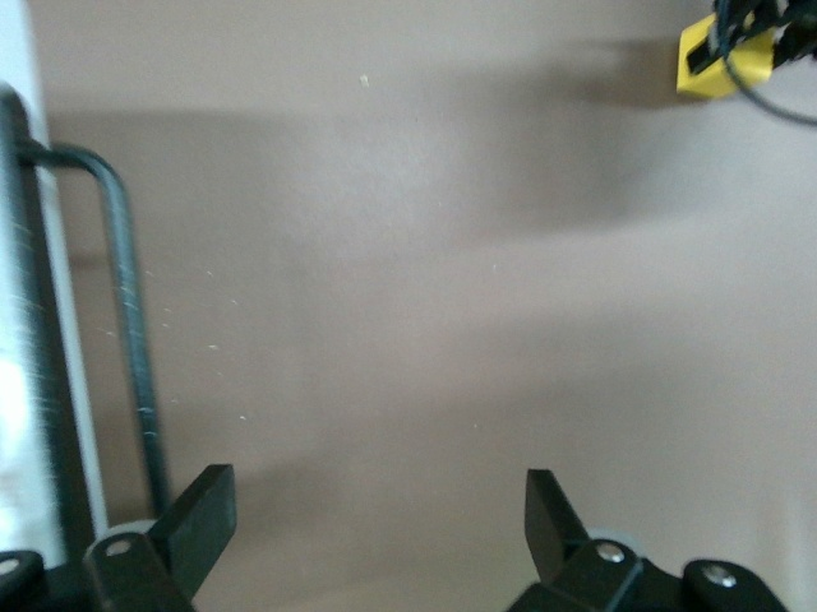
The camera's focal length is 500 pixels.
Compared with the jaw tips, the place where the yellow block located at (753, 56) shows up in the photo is higher.
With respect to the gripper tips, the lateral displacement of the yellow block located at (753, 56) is 27.5 cm right.
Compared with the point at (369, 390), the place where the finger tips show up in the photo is lower.
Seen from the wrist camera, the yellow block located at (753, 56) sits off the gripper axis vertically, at 24.0 cm up.
